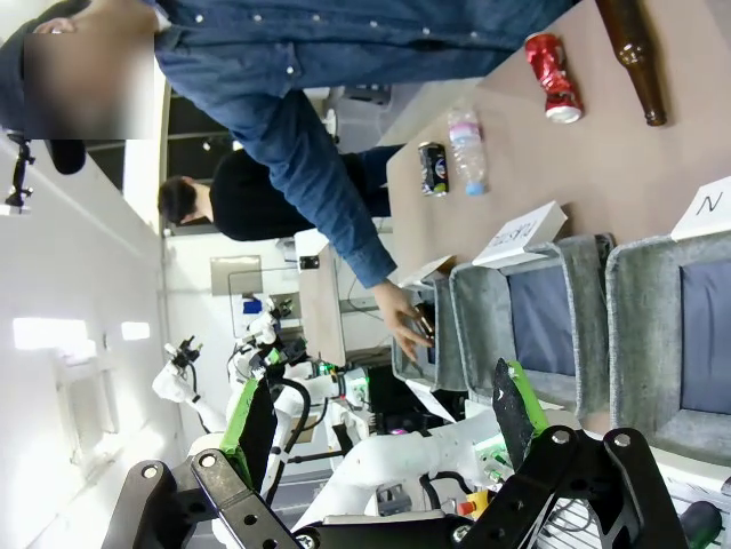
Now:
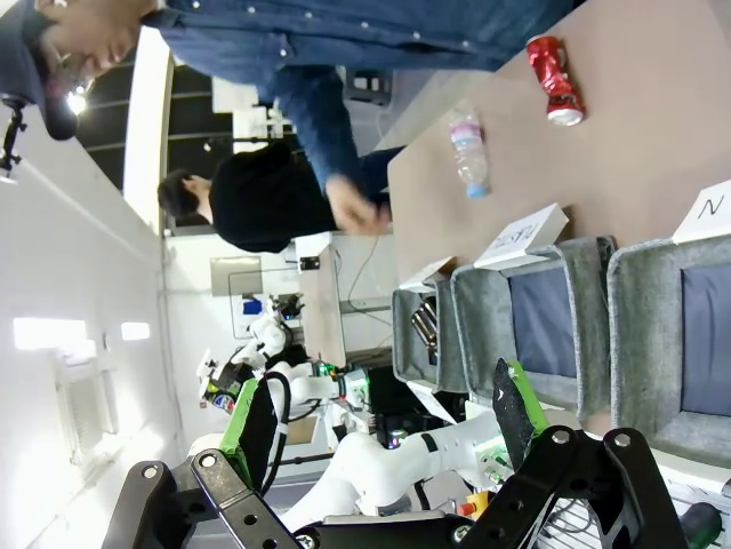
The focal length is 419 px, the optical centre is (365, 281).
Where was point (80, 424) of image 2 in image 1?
[80, 424]
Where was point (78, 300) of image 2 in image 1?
[78, 300]
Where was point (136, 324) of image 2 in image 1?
[136, 323]
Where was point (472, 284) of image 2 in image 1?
[471, 282]
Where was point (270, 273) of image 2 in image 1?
[270, 273]
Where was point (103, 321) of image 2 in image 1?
[103, 321]
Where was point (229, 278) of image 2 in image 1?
[228, 278]
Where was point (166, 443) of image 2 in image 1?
[166, 442]
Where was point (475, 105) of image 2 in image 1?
[474, 104]
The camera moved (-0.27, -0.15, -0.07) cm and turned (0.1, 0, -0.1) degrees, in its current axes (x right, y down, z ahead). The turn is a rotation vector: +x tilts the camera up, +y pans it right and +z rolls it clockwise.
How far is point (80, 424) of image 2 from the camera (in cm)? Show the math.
Same point in image 1: (80, 424)
Lens distortion: too large to triangulate
Depth ≈ 211.4 cm
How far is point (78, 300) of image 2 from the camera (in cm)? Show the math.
Same point in image 1: (78, 300)
Lens distortion: too large to triangulate
Depth ≈ 246.6 cm
